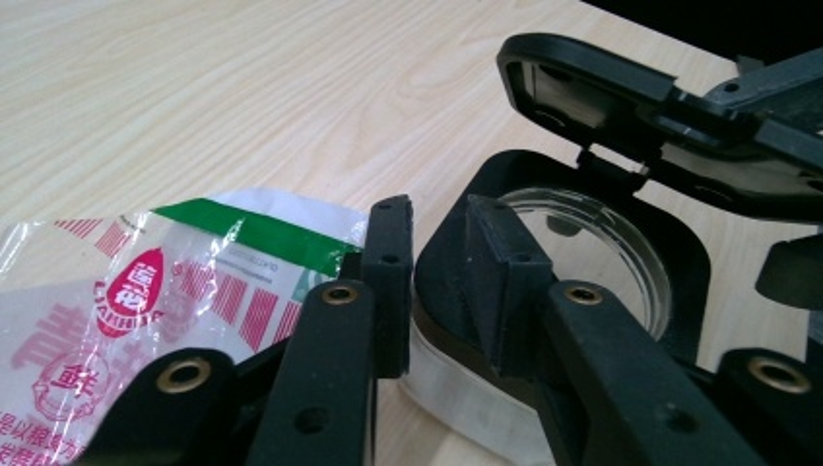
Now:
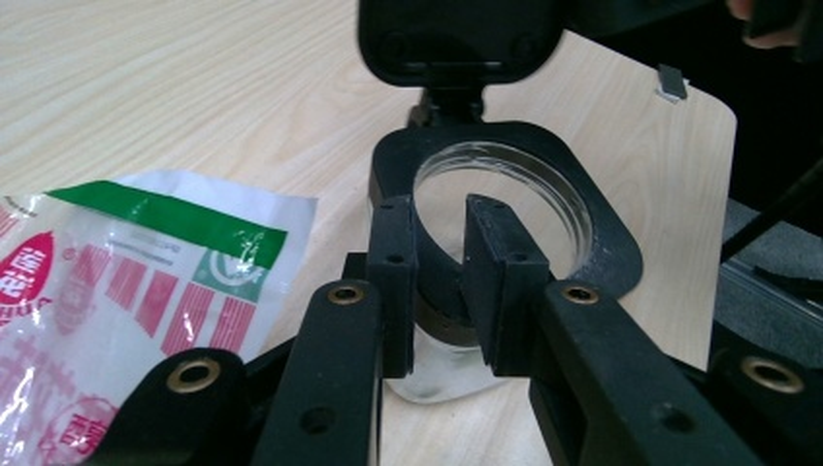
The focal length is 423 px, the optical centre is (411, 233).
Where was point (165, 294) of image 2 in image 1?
[267, 311]
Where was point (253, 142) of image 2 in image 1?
[323, 151]
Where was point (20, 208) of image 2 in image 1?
[131, 225]
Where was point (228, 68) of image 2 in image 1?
[295, 77]
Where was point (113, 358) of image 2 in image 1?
hidden
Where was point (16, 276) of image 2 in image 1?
[132, 290]
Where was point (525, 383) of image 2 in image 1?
hidden
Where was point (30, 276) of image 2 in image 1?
[144, 290]
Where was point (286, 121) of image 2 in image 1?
[353, 129]
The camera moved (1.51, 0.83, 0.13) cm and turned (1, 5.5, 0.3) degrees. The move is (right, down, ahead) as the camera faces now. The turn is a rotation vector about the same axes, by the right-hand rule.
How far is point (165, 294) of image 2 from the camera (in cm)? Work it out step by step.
Match in image 1: (267, 311)
Lens distortion: small
Without the rotation = (267, 311) rotated by (-1, -5.5, -0.3) degrees = (220, 323)
Shift in x = 220 − 165 = 55 px
Pixels from centre = 220 − 411 = -191 px
Depth = (focal length × move right − pixels from centre × move ahead) ÷ shift = (423 × 1.51 − (-191) × 0.13) ÷ 55 = (638.73 − (-24.83)) ÷ 55 = 663.56 ÷ 55 = 12.1 cm
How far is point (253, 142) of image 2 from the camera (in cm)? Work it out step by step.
Match in image 1: (323, 151)
Lens distortion: small
Without the rotation = (323, 151) rotated by (-1, -5.5, -0.3) degrees = (280, 157)
Shift in x = 280 − 253 = 27 px
Pixels from centre = 280 − 411 = -131 px
Depth = (focal length × move right − pixels from centre × move ahead) ÷ shift = (423 × 1.51 − (-131) × 0.13) ÷ 27 = (638.73 − (-17.03)) ÷ 27 = 655.76 ÷ 27 = 24.3 cm
